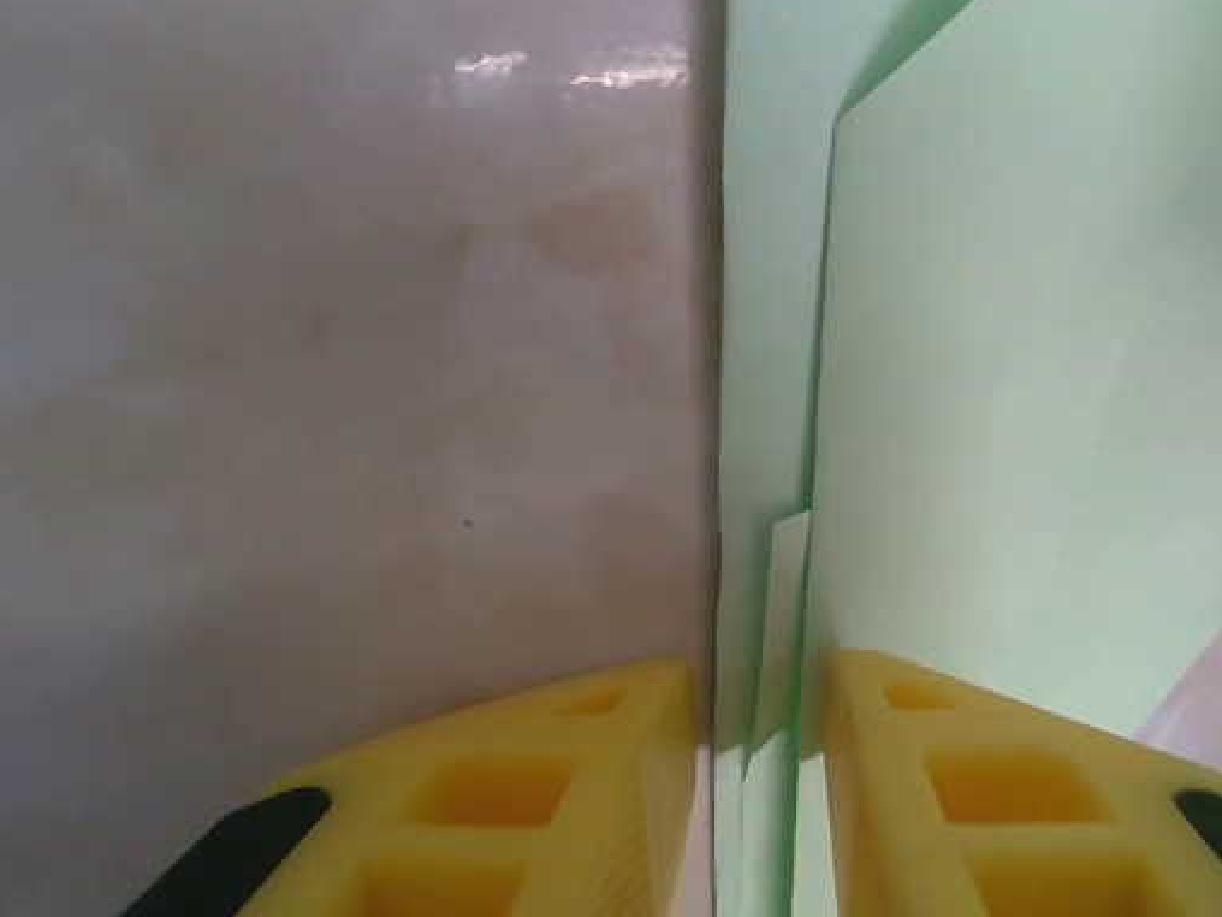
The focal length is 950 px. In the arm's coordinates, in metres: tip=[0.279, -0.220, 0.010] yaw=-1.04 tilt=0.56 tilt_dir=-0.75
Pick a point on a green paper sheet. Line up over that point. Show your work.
Green paper sheet: pixel (1139, 208)
Where the gripper would land: (755, 693)
Gap right in the picture ≈ 0.045 m
Gap up in the picture ≈ 0.045 m
Picture right, in the arm's axes = (cos(yaw), sin(yaw)) = (cos(-1.04), sin(-1.04)) = (0.506, -0.862)
Picture up, in the arm's axes = (-sin(yaw), cos(yaw)) = (0.862, 0.506)
Move = gap right · picture right + gap up · picture up = 0.045 · (0.506, -0.862) + 0.045 · (0.862, 0.506) = (0.062, -0.016) m
Target = tip + move = (0.279, -0.220) + (0.062, -0.016) = (0.341, -0.236) m
Distance to move = √(0.062² + (-0.016)²) = 0.064 m
Already lined up (within 0.02 m)? 0.064 ≥ 0.02, so no
